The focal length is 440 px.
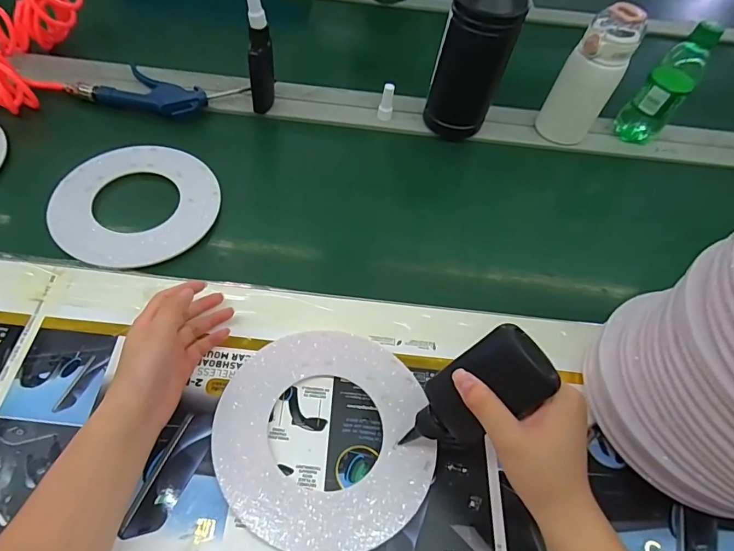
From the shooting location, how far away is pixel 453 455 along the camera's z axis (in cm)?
39.1

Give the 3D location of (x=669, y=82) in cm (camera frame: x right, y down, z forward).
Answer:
(39.9, -25.4, 63.9)

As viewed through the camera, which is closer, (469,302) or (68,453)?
(68,453)

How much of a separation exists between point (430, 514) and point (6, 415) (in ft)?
1.25

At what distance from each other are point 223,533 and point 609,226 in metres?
0.64

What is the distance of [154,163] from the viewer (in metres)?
0.56

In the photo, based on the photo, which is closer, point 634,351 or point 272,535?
point 272,535

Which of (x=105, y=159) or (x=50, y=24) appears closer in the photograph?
(x=105, y=159)

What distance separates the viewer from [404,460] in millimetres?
377

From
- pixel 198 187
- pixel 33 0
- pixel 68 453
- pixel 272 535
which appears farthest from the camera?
pixel 33 0

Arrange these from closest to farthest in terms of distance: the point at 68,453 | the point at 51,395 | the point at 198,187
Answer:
the point at 68,453 → the point at 51,395 → the point at 198,187

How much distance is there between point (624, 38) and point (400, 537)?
24.39 inches

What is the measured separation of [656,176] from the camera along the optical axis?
2.353 feet

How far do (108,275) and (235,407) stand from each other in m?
0.21

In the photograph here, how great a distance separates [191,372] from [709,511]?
0.47 m

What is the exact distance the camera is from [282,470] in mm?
364

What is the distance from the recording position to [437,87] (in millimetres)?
635

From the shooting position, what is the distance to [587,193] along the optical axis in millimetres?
700

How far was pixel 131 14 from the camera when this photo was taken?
2.691 feet

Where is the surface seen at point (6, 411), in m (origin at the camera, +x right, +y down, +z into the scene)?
(-0.324, 0.122, 0.361)

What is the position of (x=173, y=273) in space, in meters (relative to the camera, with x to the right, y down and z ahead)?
(-0.221, -0.002, 0.483)

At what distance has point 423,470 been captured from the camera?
0.38m

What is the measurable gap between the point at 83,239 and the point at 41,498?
29.5 centimetres
